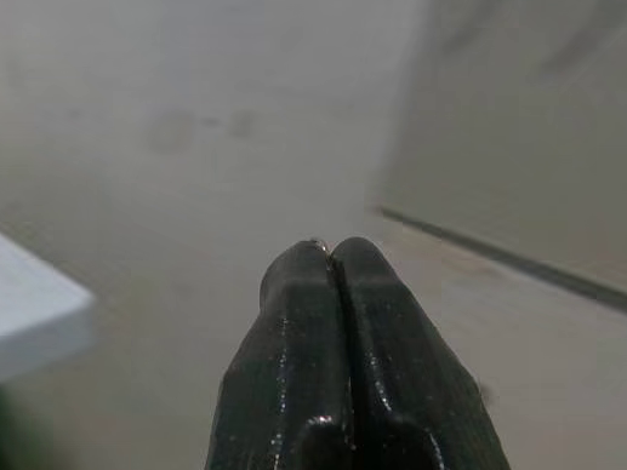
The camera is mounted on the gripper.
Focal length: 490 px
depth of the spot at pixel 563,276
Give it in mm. 305 mm.
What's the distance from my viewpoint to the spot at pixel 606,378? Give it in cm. 30.9 cm.
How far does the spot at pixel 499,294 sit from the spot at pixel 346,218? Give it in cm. 11.4 cm.
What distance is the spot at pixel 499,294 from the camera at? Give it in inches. 12.8 in.
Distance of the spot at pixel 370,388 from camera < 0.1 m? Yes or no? Yes.
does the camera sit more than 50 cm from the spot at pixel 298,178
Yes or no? No.
